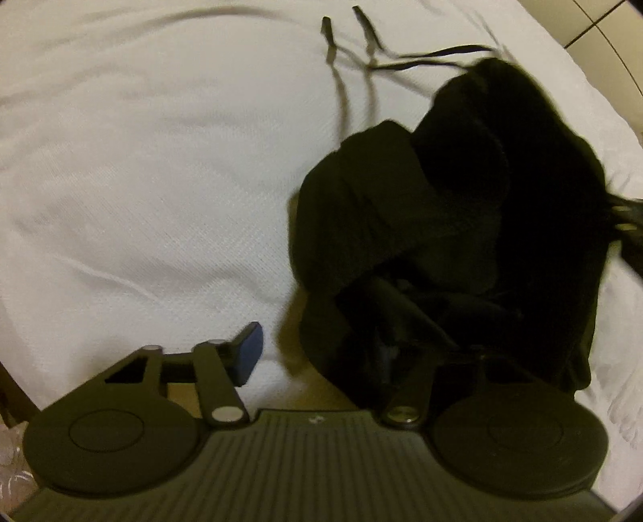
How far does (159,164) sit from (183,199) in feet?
0.090

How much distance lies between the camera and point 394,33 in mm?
247

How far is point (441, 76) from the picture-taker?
256 millimetres

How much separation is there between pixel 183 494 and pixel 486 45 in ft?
1.726

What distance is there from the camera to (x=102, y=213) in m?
0.134

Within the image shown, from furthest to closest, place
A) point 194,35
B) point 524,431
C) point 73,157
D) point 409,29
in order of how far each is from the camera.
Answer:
1. point 409,29
2. point 194,35
3. point 73,157
4. point 524,431

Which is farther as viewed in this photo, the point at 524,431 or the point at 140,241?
the point at 140,241

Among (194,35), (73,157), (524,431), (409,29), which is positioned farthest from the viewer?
(409,29)

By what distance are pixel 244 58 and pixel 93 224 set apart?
155mm

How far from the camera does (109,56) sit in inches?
5.65

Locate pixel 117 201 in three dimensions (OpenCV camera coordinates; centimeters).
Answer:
(-11.3, -3.4, 13.8)

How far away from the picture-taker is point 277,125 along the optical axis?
0.609 ft

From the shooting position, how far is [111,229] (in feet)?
0.446

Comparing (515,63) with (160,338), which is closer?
(160,338)

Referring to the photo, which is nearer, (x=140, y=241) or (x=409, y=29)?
(x=140, y=241)

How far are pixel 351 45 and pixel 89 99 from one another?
225 millimetres

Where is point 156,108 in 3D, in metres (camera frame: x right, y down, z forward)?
(-0.103, -0.097, 0.151)

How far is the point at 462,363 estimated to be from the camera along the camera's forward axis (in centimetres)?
8.4

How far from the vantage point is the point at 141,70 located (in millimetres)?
150

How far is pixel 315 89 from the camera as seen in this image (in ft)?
0.660

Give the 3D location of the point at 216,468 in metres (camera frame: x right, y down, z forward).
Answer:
(-0.020, 0.039, 0.045)

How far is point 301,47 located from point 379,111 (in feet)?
0.285

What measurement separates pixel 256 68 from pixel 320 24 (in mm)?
101
